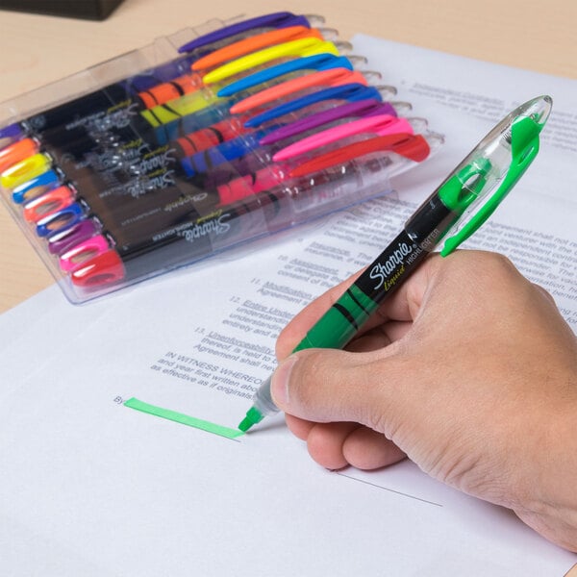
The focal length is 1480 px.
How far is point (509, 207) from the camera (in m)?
0.537
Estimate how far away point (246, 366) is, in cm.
47.6
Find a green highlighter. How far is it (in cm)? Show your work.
Pixel: (429, 232)
Endpoints: (238, 428), (550, 99)
Size in pixels = sqrt((550 - 238)**2 + (428 - 99)**2) = 453 px
True size ~ 13.2 cm
Depth = focal length * true size / size in pixels = 1480 * 13.2 / 453 = 43.1 cm
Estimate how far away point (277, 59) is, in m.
0.594
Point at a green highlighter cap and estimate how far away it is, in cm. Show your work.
Pixel: (493, 169)
Endpoints: (441, 254), (545, 96)
Size in pixels = sqrt((545 - 441)**2 + (254 - 96)**2) = 189 px
True size ~ 5.5 cm
Depth = focal length * true size / size in pixels = 1480 * 5.5 / 189 = 43.1 cm
